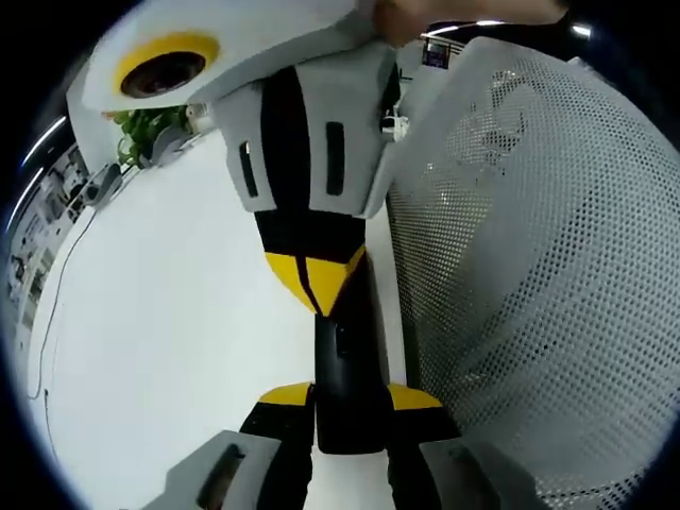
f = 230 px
The spot at pixel (248,250) is at a depth of 0.189 meters.
As far as I can tell, the spot at pixel (190,379) is 0.122 meters from the camera.
Measured from the camera, the farther of the spot at pixel (258,338) and the slim black bar-shaped remote control at (345,372) is the spot at pixel (258,338).
Comparing how far the spot at pixel (385,221) and the round white table at (181,351) are from the camera, the farther is the spot at pixel (385,221).
For the spot at pixel (211,153) versus the spot at pixel (321,299), the deeper object is the spot at pixel (211,153).
Along the camera's viewing axis, the spot at pixel (385,276) is 0.171 meters out.
The direct distance between the slim black bar-shaped remote control at (345,372) and the round white table at (181,351) works out to 0.133 meters.
A straight line from the spot at pixel (258,338) to the spot at pixel (385,276) would be 0.104 meters long.
